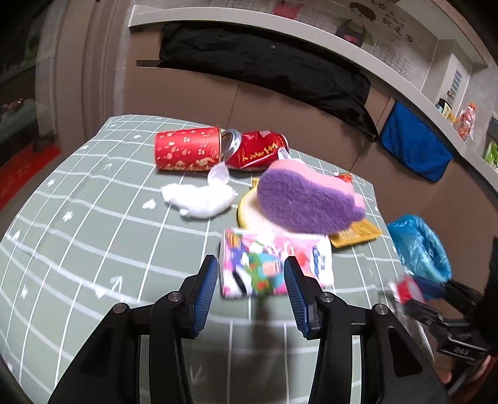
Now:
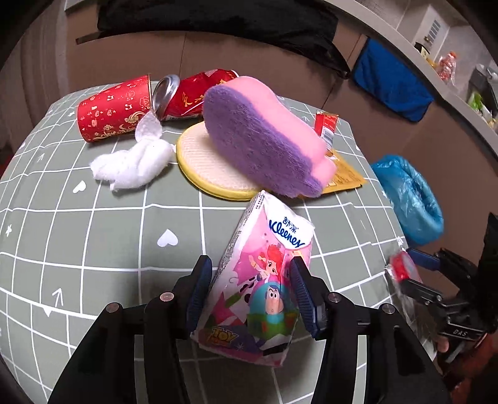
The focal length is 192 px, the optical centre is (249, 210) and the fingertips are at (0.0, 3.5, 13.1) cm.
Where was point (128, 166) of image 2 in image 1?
[200, 201]
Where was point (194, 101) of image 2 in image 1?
[249, 156]
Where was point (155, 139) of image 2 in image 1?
[222, 184]
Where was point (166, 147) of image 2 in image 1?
[231, 192]
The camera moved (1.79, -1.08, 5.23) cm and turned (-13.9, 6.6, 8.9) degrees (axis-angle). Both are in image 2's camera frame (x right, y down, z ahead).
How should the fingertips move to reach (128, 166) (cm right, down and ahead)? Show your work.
Same point in image 1: (200, 201)
Lens distortion: too large to triangulate
Depth ~ 12.3 cm
Right of the camera ~ -9.2 cm
Down from the camera ~ -3.4 cm
From the fingertips = (right, down, depth) - fingertips = (-9.2, -3.4, 12.3) - (0.0, 3.5, 13.1) = (-9.2, -6.9, -0.8) cm
Would the fingertips close on that exact spot? no
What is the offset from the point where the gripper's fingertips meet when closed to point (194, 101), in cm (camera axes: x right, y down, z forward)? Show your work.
Same point in image 1: (249, 156)
Lens distortion: too large to triangulate
Depth ~ 17.9 cm
Right of the camera ~ -6.0 cm
Down from the camera ~ -11.9 cm
From the fingertips = (right, down, depth) - fingertips = (-6.0, -11.9, 17.9) - (0.0, 3.5, 13.1) = (-6.0, -15.4, 4.8) cm
Would the fingertips close on that exact spot? no
